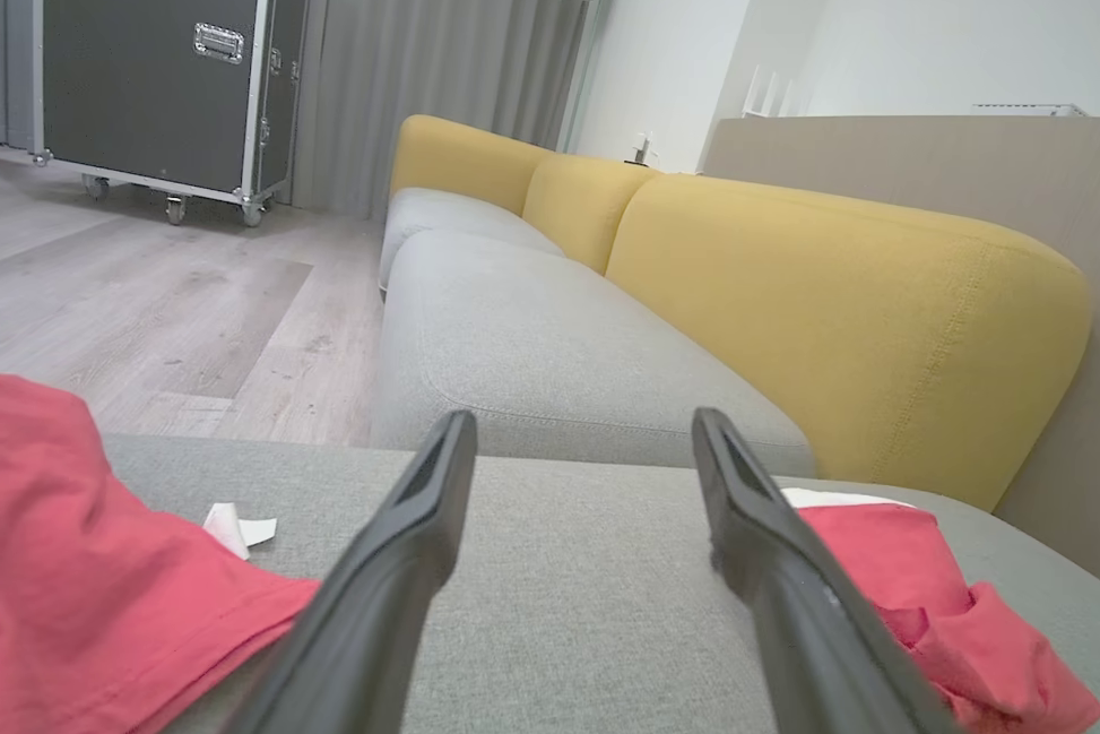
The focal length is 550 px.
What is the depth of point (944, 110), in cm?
132.4
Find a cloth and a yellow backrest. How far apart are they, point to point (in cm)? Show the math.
Cloth: pixel (60, 614), depth ≈ 16.4 cm
Yellow backrest: pixel (893, 314), depth ≈ 73.9 cm
Difference in the image plane ≈ 60.6 cm
Depth difference = 73.9 − 16.4 = 57.5 cm
Distance = √(difference in the image plane² + depth difference²) = √(60.6² + 57.5²) = 83.5 cm
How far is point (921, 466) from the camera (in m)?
0.748
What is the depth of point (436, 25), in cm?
300.9
